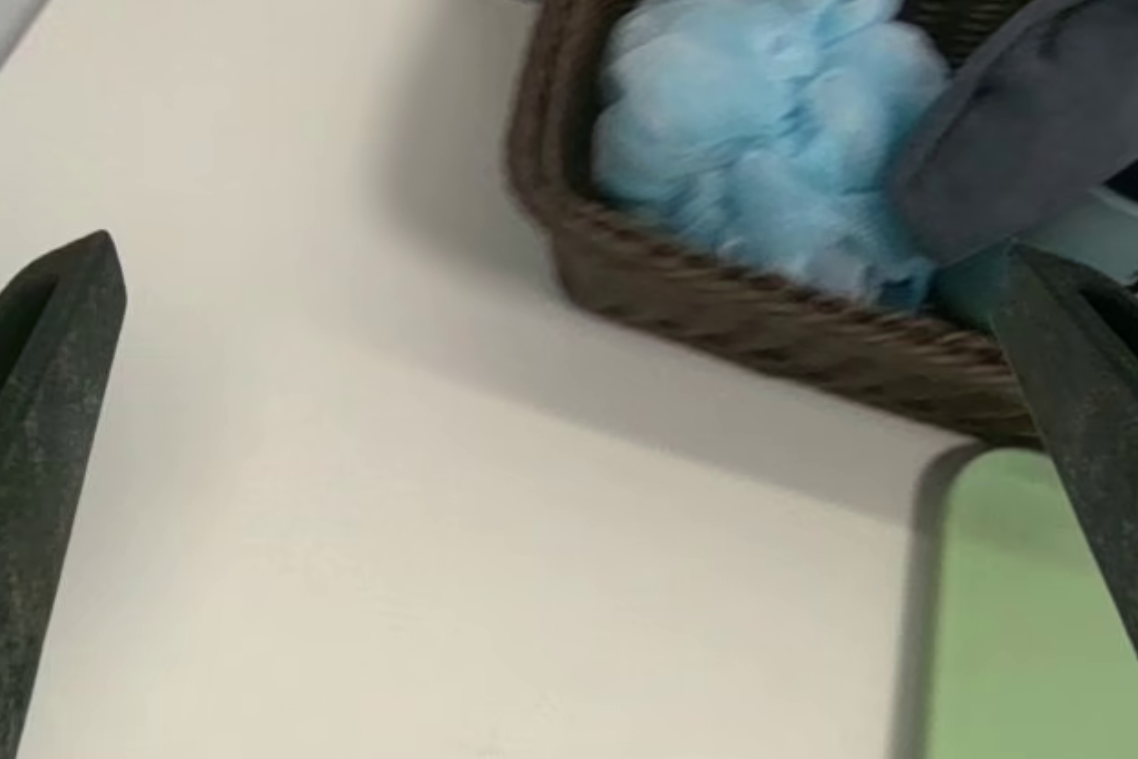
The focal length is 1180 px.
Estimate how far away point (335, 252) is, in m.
0.49
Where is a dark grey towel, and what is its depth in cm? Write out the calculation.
Position in the image: (1109, 60)
Edges: (1014, 16), (1118, 170)
Span in pixels = sqrt((1118 - 1014)^2 + (170 - 16)^2) = 186 px
Actual span: about 5.9 cm
Distance = focal length * actual span / span in pixels = 1180 * 5.9 / 186 = 37.4 cm
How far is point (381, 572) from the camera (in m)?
0.42
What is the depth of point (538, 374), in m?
0.47
